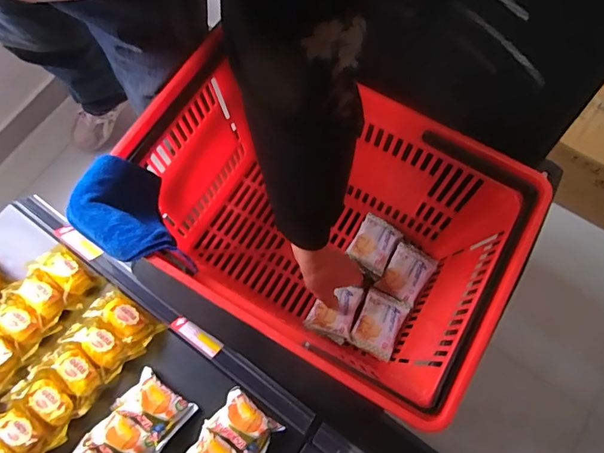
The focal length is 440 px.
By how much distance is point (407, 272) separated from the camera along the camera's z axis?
67.8 centimetres

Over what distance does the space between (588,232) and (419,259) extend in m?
0.750

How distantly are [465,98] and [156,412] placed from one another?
0.660 metres

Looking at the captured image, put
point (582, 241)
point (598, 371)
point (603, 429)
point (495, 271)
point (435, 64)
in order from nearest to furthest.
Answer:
point (495, 271) < point (435, 64) < point (582, 241) < point (598, 371) < point (603, 429)

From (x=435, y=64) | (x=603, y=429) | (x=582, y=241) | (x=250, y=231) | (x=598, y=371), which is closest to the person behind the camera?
(x=435, y=64)

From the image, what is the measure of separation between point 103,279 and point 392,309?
0.496 m

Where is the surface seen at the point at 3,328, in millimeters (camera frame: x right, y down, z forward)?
(-484, 166, 710)

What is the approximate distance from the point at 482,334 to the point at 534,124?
287 mm

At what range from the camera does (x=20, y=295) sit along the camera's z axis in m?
0.735

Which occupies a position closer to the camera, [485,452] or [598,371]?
[485,452]

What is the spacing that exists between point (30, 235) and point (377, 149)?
0.629 meters

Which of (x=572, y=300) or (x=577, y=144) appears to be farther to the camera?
(x=572, y=300)

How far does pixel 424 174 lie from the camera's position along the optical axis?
0.603 meters

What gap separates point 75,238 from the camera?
80.3cm

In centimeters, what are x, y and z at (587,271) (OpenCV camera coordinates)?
(82.8, 12.9, 127.1)

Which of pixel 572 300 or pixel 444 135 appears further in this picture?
pixel 572 300

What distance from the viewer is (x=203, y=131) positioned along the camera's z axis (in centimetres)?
65.6

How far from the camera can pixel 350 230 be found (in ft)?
2.458

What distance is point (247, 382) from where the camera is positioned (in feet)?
2.374

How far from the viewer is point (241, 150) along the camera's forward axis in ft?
2.470

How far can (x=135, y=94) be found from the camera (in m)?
0.659

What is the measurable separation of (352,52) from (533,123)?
0.351 metres

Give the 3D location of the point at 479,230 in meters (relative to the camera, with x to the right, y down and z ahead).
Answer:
(0.252, 0.006, 0.622)
